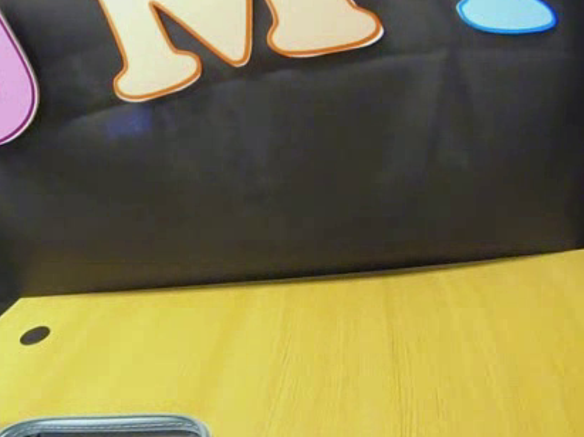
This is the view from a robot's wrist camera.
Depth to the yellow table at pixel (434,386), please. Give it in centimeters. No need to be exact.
47 cm
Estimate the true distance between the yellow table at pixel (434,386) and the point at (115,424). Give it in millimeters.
341 mm
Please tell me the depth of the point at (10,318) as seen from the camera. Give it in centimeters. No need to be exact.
68 cm
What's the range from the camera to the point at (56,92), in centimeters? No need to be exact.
59 cm
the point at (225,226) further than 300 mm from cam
yes
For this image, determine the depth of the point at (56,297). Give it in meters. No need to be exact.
0.73 m
